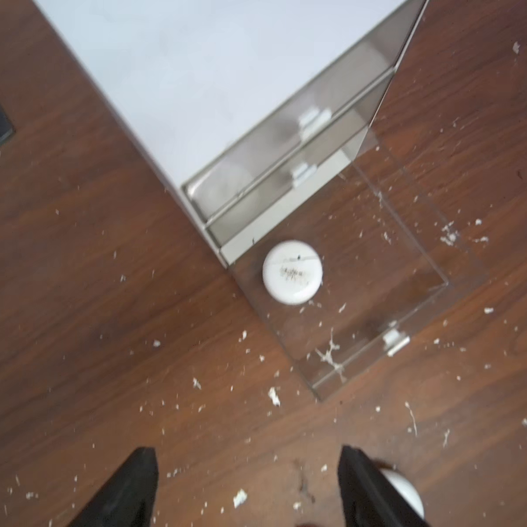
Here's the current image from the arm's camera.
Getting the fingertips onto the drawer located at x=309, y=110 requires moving 0.03 meters to the right, 0.09 meters up and 0.11 meters forward.
